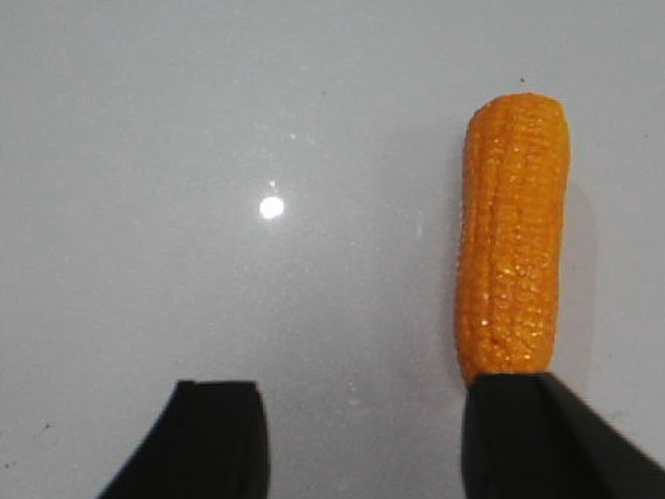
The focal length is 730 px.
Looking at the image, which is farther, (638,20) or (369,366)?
(638,20)

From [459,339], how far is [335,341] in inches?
2.34

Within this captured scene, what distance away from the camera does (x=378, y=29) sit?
390mm

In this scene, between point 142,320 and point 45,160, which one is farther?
point 45,160

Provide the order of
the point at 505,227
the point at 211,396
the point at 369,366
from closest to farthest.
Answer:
the point at 211,396
the point at 505,227
the point at 369,366

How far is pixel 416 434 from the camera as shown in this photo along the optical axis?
0.29m

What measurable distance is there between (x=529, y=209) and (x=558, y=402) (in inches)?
7.37

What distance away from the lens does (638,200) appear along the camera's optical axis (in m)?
0.32

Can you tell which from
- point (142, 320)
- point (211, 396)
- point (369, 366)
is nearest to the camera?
point (211, 396)

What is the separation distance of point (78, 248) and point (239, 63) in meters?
0.13

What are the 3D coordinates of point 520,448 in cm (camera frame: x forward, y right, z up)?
(9.6, 2.4, -2.6)

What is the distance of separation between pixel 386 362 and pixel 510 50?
0.18m

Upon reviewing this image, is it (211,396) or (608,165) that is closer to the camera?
(211,396)

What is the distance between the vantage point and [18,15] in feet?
1.42

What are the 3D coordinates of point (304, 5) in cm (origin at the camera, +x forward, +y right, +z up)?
(40.6, -1.6, 13.5)

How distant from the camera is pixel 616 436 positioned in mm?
92

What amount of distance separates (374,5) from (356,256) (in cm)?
15.3

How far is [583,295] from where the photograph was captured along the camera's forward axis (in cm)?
30.7

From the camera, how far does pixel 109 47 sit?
16.18 inches

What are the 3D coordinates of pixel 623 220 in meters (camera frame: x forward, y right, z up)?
(0.320, 0.127, 0.013)

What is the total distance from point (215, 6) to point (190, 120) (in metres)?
0.08

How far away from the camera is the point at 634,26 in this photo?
36.7cm

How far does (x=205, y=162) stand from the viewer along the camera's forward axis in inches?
14.42
